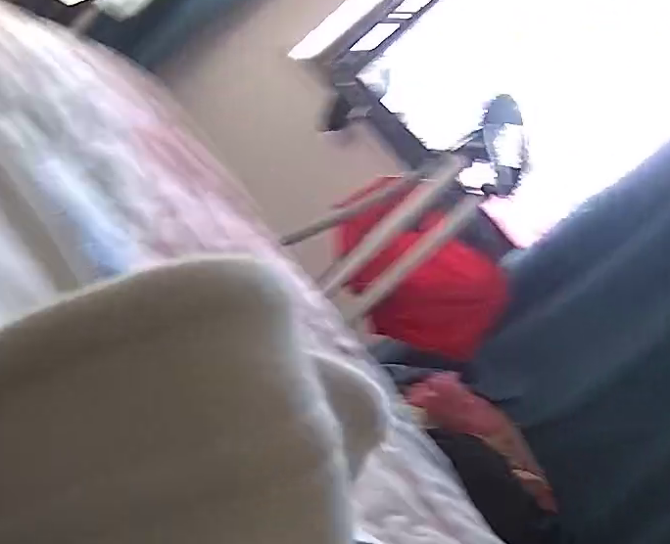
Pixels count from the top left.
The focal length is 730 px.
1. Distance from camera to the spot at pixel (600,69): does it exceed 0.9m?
Yes
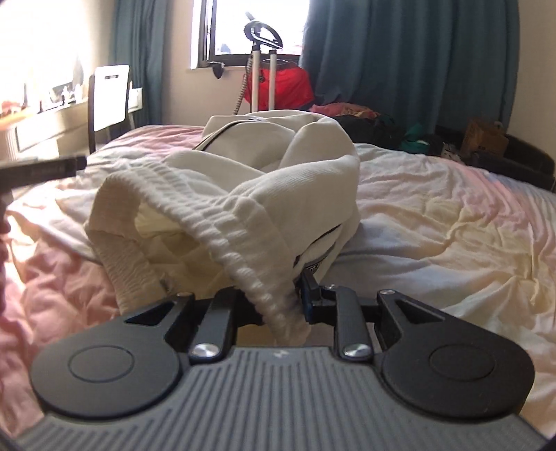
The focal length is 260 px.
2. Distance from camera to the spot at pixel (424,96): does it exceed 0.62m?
Yes
